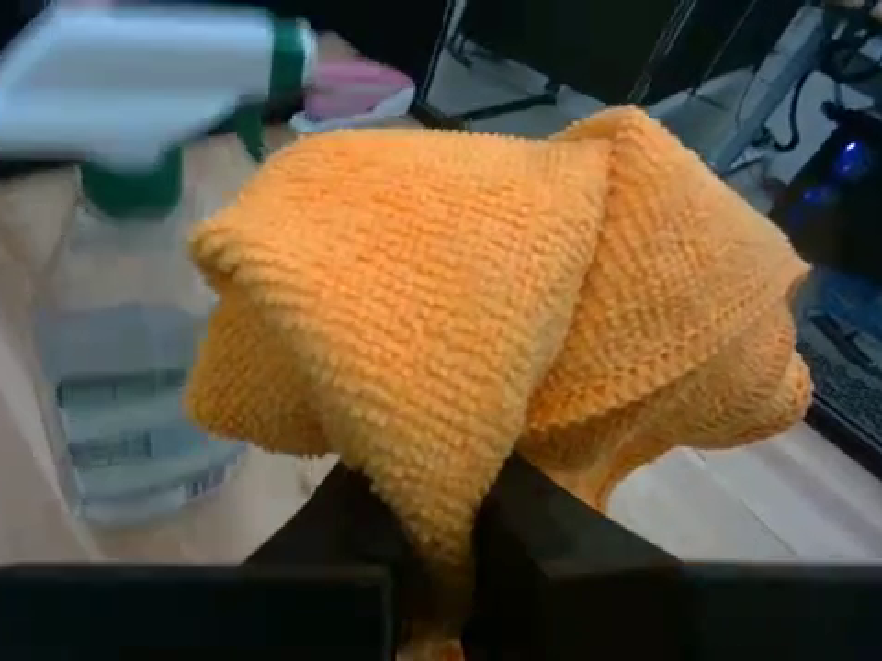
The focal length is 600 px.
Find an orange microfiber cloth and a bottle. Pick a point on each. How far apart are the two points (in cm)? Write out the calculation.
Orange microfiber cloth: pixel (504, 294), depth ~ 7.9 cm
Bottle: pixel (120, 81), depth ~ 18.0 cm
Difference in the image plane ~ 11.6 cm
Depth difference = 18.0 - 7.9 = 10.1 cm
Distance = sqrt(difference in the image plane**2 + depth difference**2) = sqrt(11.6**2 + 10.1**2) = 15.4 cm
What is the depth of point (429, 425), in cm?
7.4
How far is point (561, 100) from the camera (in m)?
2.755
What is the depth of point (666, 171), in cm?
8.6
